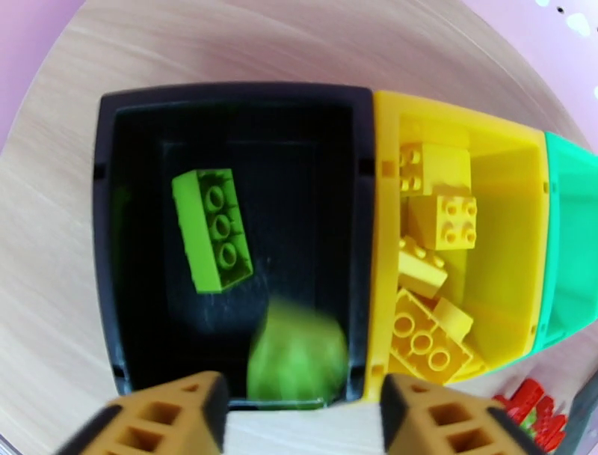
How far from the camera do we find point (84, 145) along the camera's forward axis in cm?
17.5

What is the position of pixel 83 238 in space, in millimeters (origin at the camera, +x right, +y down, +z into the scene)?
(-154, 4, 181)

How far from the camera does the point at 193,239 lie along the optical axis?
0.168 metres

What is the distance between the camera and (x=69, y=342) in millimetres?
183

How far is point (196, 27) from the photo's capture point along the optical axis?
7.05 inches

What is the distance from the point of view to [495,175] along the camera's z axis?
18.2 centimetres

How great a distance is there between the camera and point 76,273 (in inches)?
7.15

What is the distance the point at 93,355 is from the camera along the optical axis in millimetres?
188

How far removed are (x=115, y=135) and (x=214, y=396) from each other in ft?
0.353

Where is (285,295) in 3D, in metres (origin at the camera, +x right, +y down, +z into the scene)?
(-0.010, 0.041, 0.203)

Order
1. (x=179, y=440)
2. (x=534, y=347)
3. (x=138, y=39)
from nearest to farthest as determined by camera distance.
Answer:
(x=179, y=440) → (x=534, y=347) → (x=138, y=39)

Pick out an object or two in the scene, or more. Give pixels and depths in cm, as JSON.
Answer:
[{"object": "black container", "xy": [112, 224], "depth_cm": 11.4}]

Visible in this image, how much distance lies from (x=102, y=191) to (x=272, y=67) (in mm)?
140

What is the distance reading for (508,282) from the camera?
0.565ft

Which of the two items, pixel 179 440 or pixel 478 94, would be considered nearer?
pixel 179 440

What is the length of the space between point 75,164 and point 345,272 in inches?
7.77

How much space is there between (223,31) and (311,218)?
149 millimetres

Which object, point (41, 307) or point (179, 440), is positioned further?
point (41, 307)
